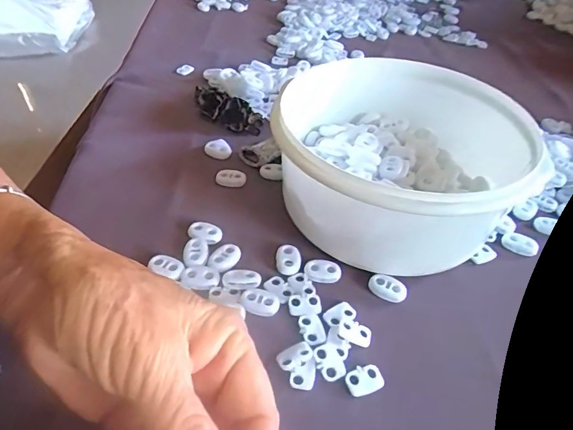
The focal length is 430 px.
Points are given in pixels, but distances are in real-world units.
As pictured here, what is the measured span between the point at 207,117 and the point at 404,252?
9.03 inches

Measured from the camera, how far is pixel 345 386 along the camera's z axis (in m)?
0.21

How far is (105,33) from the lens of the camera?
189.9 cm

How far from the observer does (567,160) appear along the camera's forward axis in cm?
33.6

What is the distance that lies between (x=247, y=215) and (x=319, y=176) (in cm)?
9.7

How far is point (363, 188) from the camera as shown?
0.699ft

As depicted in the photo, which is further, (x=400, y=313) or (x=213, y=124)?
(x=213, y=124)

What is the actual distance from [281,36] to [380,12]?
170 millimetres

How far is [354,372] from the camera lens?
218 mm

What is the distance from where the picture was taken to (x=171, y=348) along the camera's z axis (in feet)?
0.50

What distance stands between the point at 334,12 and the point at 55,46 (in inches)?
52.51

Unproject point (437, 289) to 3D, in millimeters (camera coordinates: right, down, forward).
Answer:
(92, 45, 260)

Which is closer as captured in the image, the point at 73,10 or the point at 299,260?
the point at 299,260

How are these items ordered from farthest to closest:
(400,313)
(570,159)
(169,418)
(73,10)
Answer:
(73,10)
(570,159)
(400,313)
(169,418)

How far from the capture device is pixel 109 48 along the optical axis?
1.84 m

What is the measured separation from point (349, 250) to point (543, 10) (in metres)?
0.59

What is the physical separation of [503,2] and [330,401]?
2.336 feet

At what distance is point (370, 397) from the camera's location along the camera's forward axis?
0.21 meters

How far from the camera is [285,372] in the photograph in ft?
0.71

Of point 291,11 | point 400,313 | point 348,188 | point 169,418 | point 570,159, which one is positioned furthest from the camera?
point 291,11

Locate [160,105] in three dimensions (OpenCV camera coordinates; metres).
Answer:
(-0.120, -0.104, 0.405)

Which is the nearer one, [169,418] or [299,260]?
[169,418]

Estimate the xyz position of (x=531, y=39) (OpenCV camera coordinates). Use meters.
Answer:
(0.320, -0.228, 0.557)
